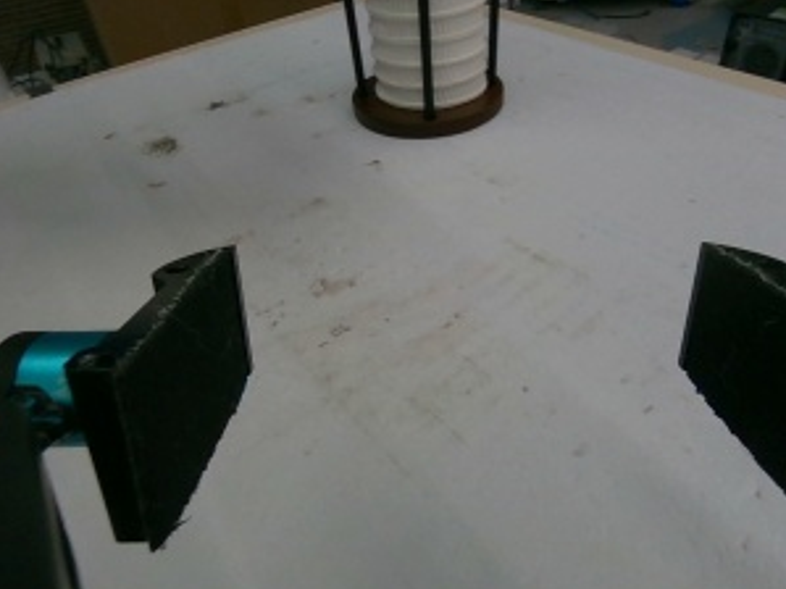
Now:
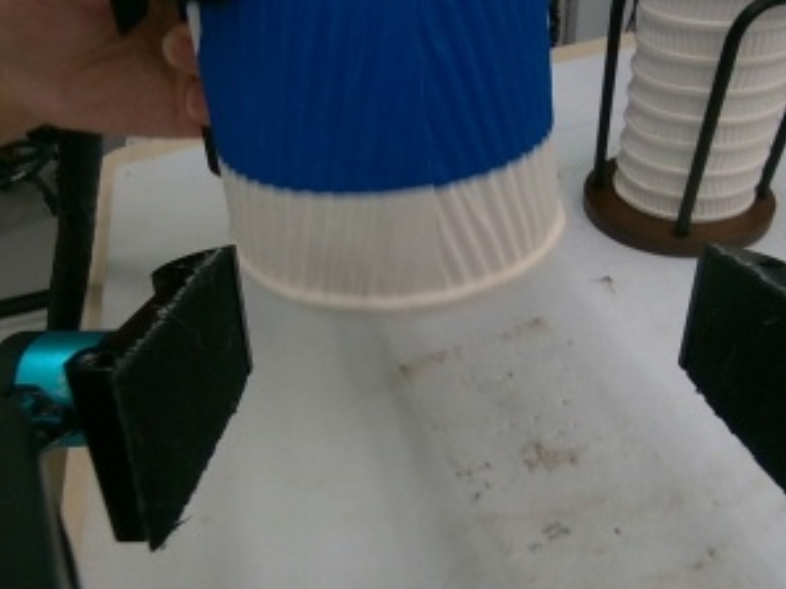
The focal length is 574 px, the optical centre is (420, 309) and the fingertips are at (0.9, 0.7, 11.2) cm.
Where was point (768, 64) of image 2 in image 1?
out of view
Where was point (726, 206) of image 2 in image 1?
[463, 91]
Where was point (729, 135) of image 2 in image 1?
[446, 27]
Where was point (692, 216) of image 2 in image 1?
[435, 103]
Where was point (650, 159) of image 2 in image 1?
[393, 58]
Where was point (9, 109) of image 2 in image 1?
out of view
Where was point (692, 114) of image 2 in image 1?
[414, 12]
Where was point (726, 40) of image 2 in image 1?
out of view
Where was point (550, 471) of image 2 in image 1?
[333, 295]
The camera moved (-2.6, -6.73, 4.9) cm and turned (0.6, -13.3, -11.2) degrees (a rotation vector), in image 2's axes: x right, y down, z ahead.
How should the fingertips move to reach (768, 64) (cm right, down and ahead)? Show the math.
Same point in image 1: out of view, so can't triangulate
Depth ≈ 26.0 cm
Right of the camera ≈ 16.0 cm
Down from the camera ≈ -11.2 cm
Offset = (right, down, depth) − fingertips = (16.0, -11.2, 26.0) − (0.9, 0.7, 11.2) = (15.1, -11.9, 14.8) cm
Between the fingers? no
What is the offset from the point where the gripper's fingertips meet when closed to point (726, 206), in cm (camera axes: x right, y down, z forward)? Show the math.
Same point in image 1: (463, 91)
Lens distortion: small
Without the rotation = (463, 91) rotated by (-0.6, 13.3, 11.2) degrees = (645, 113)
Disparity in y = 113 − 206 = -93 px
Pixels from centre = 113 − 309 = -196 px
Depth = (focal length × move down − pixels from centre × move ahead) / disparity = (574 × (-6.73) − (-196) × 4.9) / (-93) = (-3863.02 − (-960.4)) / (-93) = -2902.62 / (-93) = 31.2 cm
Right of the camera ≈ 16.8 cm
Down from the camera ≈ -5.7 cm
Offset = (right, down, depth) − fingertips = (16.8, -5.7, 31.2) − (0.9, 0.7, 11.2) = (15.9, -6.4, 20.0) cm
Between the fingers? no
